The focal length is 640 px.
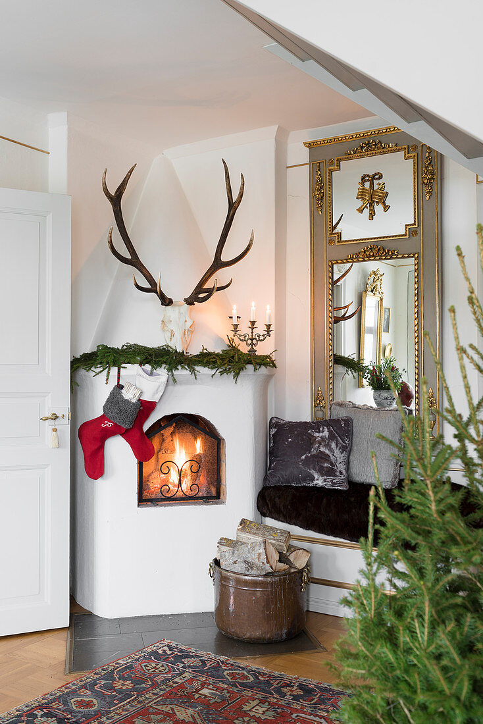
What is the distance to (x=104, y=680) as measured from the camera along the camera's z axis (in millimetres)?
2740

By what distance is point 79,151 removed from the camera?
12.9 feet

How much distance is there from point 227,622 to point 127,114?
294 centimetres

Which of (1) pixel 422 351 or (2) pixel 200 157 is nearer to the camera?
(1) pixel 422 351

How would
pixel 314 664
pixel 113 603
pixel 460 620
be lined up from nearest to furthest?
pixel 460 620
pixel 314 664
pixel 113 603

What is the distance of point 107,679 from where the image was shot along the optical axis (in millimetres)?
2752

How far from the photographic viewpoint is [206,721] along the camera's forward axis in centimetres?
243

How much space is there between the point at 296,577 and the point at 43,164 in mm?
2785

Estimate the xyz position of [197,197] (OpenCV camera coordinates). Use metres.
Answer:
(-0.30, -1.14, 4.45)

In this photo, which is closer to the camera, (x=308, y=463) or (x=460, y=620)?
(x=460, y=620)

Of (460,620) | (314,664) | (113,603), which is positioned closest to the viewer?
(460,620)

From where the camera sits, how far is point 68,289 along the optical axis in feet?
11.5

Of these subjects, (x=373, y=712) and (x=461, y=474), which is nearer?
(x=373, y=712)

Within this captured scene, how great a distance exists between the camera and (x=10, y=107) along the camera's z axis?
146 inches

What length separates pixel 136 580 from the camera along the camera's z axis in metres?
3.58

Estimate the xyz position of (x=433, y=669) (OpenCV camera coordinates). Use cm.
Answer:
(32, 51, 106)

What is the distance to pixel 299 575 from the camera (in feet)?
10.7

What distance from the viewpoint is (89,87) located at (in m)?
3.52

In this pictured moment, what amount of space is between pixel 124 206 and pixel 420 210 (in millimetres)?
1859

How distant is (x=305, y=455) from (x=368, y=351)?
0.75 metres

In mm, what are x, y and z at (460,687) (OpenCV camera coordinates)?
(353, 524, 1037)

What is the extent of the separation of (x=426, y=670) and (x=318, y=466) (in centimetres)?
263

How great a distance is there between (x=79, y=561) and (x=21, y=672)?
3.15 feet
